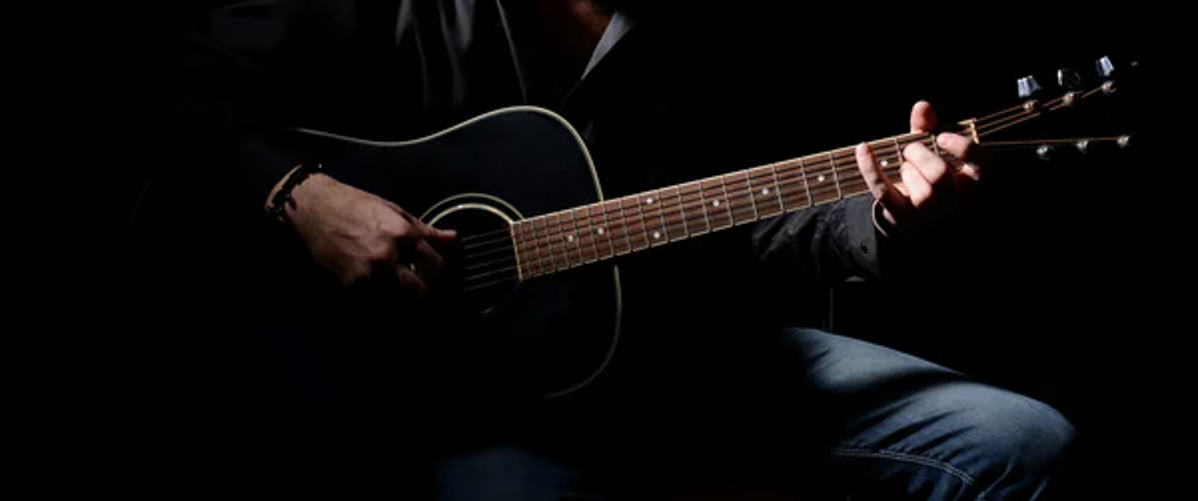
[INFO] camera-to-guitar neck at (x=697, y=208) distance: 83.0 cm
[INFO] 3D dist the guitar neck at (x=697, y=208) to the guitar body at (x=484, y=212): 21.4 cm
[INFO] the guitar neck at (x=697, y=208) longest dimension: 43.2 cm
